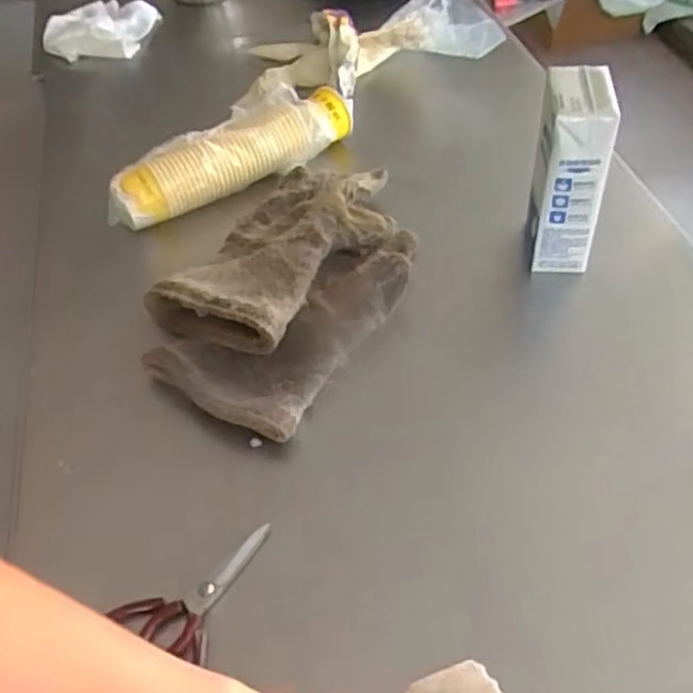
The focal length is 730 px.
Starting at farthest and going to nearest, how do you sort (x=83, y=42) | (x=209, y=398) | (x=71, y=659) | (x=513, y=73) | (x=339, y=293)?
(x=83, y=42)
(x=513, y=73)
(x=339, y=293)
(x=209, y=398)
(x=71, y=659)

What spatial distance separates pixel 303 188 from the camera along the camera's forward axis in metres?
0.89

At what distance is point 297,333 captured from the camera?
747mm

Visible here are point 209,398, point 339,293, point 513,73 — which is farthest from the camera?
point 513,73

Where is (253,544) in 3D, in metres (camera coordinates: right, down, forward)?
(-0.079, 0.168, 0.616)

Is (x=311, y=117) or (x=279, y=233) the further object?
(x=311, y=117)

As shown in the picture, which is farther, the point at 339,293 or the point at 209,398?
the point at 339,293

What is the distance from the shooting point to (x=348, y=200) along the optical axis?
829 mm

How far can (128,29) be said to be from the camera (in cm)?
130.2

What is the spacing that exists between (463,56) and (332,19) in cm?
21.8

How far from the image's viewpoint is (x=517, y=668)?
612 mm

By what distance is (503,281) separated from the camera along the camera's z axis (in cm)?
86.3

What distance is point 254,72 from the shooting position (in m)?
1.22

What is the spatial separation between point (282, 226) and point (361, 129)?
42.1cm

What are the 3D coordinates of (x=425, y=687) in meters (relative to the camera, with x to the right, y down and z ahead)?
(0.058, 0.250, 0.531)

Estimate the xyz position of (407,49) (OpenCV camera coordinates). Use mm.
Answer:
(92, -449, 1096)

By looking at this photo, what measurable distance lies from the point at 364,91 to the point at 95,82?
493 mm

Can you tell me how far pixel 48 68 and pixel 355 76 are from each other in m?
0.56

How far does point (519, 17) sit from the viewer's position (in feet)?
7.88

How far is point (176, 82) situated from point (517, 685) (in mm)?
1139

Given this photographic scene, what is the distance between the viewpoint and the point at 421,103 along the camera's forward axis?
113.9 cm

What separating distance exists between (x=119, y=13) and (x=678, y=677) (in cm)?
132.6
